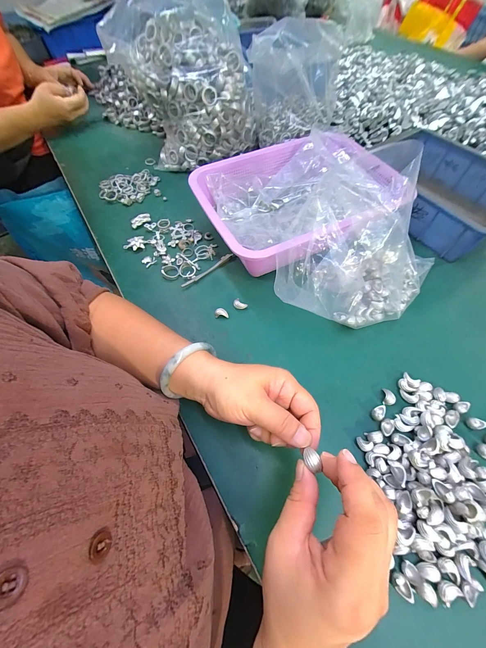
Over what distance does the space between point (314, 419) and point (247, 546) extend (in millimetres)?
143

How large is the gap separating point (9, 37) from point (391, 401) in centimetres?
118.6

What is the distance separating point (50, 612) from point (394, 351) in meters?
0.37

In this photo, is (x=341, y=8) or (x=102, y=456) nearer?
(x=102, y=456)

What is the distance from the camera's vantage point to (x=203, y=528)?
204 millimetres

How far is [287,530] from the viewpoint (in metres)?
0.17

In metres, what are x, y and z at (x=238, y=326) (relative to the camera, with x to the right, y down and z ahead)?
(-0.007, 0.003, 0.361)

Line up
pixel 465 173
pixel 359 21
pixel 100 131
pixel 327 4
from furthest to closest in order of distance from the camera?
pixel 327 4, pixel 359 21, pixel 100 131, pixel 465 173

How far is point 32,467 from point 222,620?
0.25 metres

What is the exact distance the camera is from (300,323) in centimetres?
36.1

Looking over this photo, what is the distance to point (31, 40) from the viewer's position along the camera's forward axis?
769 mm

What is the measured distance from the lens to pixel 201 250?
42.2 centimetres

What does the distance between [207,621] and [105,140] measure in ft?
2.73

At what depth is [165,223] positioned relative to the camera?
45.2 cm

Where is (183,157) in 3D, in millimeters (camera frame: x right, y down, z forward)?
(-121, -339, 511)

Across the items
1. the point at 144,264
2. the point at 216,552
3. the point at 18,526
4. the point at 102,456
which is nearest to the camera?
the point at 18,526

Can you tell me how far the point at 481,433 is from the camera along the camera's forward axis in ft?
0.92

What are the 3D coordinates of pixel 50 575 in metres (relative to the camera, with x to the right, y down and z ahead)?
(-0.089, 0.116, 0.116)

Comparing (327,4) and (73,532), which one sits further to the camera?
(327,4)

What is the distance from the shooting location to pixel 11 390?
0.14 meters

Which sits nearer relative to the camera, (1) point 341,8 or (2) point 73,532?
(2) point 73,532

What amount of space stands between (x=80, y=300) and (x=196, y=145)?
407mm

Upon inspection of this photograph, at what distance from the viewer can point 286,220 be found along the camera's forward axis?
40.0cm
